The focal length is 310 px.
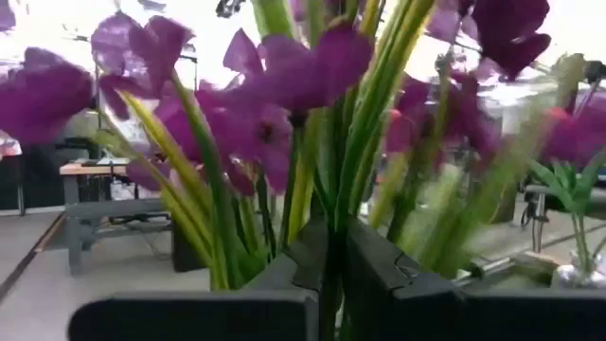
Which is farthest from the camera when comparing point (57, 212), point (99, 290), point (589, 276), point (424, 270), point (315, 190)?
point (57, 212)

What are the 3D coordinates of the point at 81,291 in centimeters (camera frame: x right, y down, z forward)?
(-148.7, 78.2, 201.6)

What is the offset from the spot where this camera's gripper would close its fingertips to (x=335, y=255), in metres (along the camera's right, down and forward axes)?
(-0.001, 0.006, -0.015)

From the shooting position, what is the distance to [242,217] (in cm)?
12.5

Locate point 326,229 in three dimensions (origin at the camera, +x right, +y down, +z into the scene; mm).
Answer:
(6, 17, 92)

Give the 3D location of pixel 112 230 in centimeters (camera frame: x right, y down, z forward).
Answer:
(-157.0, 46.3, 246.9)

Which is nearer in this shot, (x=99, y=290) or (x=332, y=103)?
(x=332, y=103)

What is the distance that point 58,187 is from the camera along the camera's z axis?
3.532 m

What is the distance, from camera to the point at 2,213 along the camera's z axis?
3600 millimetres

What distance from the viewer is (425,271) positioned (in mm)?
65

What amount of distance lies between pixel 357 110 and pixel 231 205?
0.201 feet

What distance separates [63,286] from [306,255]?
270.3cm

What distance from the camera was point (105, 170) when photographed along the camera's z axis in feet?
7.275

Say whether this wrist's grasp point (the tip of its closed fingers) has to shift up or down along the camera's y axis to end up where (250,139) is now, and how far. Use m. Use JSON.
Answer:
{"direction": "up", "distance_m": 0.032}

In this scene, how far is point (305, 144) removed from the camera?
108mm

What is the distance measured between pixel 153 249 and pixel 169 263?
36.9cm

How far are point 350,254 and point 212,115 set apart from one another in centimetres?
7.4

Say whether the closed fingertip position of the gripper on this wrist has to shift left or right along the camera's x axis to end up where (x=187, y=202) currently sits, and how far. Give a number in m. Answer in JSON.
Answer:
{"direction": "left", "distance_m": 0.060}

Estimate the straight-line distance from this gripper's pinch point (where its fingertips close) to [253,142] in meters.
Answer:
0.044

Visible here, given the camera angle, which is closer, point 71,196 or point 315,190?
point 315,190

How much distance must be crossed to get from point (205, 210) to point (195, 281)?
2360 millimetres

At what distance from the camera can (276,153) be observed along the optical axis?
0.118m

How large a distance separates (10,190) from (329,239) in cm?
478.0

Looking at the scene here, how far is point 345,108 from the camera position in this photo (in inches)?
4.16

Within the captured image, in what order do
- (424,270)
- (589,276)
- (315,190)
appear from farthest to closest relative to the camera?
(589,276), (315,190), (424,270)

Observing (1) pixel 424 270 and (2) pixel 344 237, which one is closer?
(1) pixel 424 270

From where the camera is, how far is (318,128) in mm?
107
